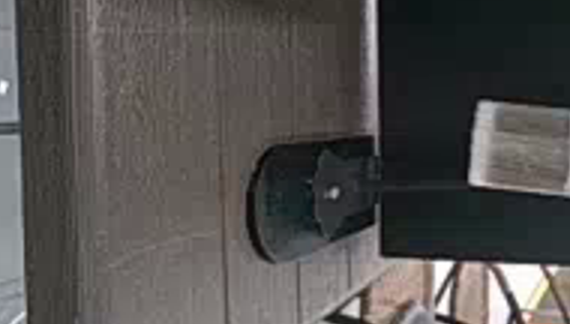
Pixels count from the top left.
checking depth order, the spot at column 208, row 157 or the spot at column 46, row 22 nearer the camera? The spot at column 46, row 22.
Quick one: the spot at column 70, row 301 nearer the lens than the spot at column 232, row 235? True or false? True.
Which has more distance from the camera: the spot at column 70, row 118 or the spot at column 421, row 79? The spot at column 421, row 79.
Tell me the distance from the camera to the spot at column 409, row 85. 52.7 centimeters.
